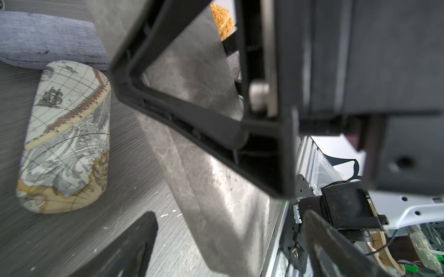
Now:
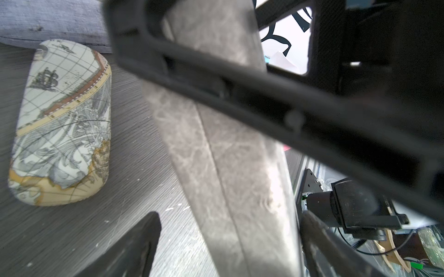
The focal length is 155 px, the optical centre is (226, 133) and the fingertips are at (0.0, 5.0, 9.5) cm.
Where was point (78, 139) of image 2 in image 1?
[79, 151]
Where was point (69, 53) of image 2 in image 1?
[72, 73]
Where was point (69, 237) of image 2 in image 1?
[70, 243]
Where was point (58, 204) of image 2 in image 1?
[60, 212]
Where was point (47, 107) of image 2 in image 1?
[52, 123]
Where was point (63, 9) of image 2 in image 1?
[67, 33]
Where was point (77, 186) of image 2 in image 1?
[78, 195]
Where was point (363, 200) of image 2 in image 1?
[347, 203]
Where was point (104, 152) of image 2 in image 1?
[103, 163]
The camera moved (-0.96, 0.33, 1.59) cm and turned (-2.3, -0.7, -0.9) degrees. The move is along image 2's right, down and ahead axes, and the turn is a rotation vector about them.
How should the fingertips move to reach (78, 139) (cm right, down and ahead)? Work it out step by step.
Same point in image 1: (79, 151)
Lens distortion: small
Corrected for the turn = (79, 151) rotated by (2.3, 0.7, 0.9) degrees = (83, 142)
Disparity in x = 83 − 78 = 5 px, too small to triangulate
Depth by eye ≈ 13.5 cm
Right of the camera = (x − centre x) × depth ÷ focal length = (78 − 226) × 13.5 ÷ 155 = -12.9 cm
Down from the camera = (y − centre y) × depth ÷ focal length = (139 − 133) × 13.5 ÷ 155 = 0.5 cm
Offset = (right, down, depth) − fingertips = (-12.9, 0.5, 13.5) − (0.0, 5.0, 9.5) = (-12.9, -4.5, 4.0) cm
Between the fingers? no
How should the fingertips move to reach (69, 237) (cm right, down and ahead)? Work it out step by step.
Same point in image 1: (70, 243)
Lens distortion: small
Corrected for the turn = (70, 243) rotated by (2.3, 0.7, 0.9) degrees = (76, 230)
Disparity in x = 76 − 69 = 7 px, too small to triangulate
Depth by eye ≈ 13.7 cm
Right of the camera ≈ -13.8 cm
Down from the camera ≈ 8.6 cm
Offset = (right, down, depth) − fingertips = (-13.8, 8.6, 13.7) − (0.0, 5.0, 9.5) = (-13.8, 3.6, 4.2) cm
Between the fingers? no
